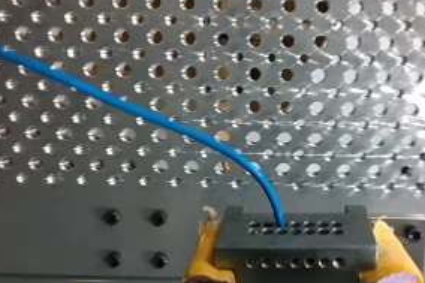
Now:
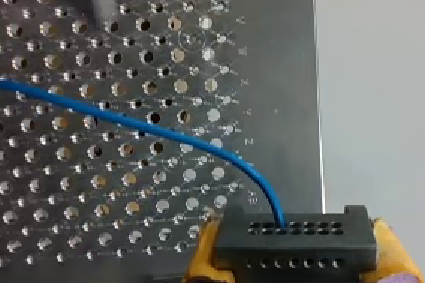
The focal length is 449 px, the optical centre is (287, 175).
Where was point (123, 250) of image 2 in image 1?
[329, 184]
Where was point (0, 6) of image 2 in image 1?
out of view
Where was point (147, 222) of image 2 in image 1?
[358, 157]
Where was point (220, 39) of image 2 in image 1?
out of view
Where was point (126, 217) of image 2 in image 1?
[338, 150]
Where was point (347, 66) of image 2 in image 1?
out of view
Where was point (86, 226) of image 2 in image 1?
[295, 155]
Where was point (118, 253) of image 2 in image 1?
[324, 187]
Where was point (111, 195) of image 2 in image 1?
[326, 124]
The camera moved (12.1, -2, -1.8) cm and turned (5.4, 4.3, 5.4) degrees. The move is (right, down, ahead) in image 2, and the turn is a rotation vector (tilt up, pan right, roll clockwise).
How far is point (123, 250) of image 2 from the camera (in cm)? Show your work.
Same point in image 1: (329, 184)
Lens distortion: small
With the camera's turn undone = (329, 184) rotated by (-5.4, -4.3, -5.4) degrees = (298, 224)
Shift in x = 298 − 123 = 175 px
Pixels from centre = 298 − 287 = 11 px
Depth = (focal length × move right − pixels from centre × move ahead) ÷ shift = (449 × 12.1 − 11 × (-1.8)) ÷ 175 = (5432.9 − (-19.8)) ÷ 175 = 5452.7 ÷ 175 = 31.2 cm
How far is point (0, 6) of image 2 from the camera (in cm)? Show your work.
Same point in image 1: out of view, so can't triangulate
Depth ≈ 28.5 cm
